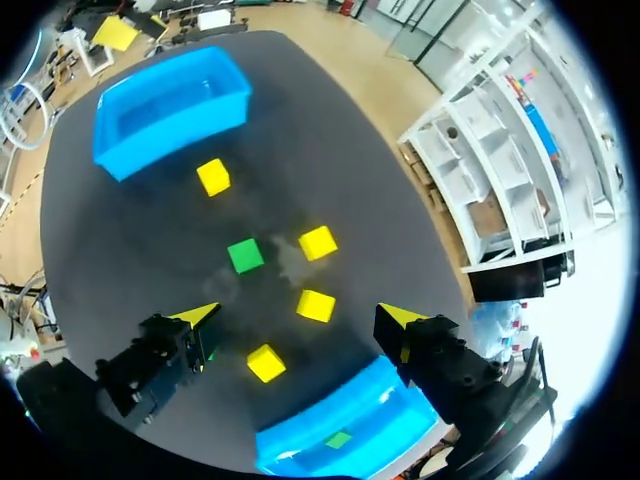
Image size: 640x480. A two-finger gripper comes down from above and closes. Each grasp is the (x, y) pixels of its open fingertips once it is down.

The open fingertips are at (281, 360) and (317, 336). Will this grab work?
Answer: No

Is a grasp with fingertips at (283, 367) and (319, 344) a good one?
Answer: No

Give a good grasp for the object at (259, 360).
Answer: [[248, 371], [282, 347]]

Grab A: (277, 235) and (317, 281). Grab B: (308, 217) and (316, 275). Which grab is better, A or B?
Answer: B

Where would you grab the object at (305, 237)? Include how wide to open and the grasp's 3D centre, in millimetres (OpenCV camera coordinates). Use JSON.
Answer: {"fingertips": [[296, 252], [334, 238]], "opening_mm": 52, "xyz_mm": [10, 15, 259]}

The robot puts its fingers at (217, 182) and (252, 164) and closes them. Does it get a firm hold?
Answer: No

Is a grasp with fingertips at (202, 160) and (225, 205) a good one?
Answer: Yes

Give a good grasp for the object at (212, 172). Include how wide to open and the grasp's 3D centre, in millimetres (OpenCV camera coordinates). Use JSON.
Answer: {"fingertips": [[197, 190], [232, 171]], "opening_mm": 53, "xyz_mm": [-118, -68, 246]}

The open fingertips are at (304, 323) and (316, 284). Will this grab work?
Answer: Yes

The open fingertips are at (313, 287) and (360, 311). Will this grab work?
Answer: No

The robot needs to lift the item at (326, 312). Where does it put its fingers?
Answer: [[292, 298], [332, 310]]

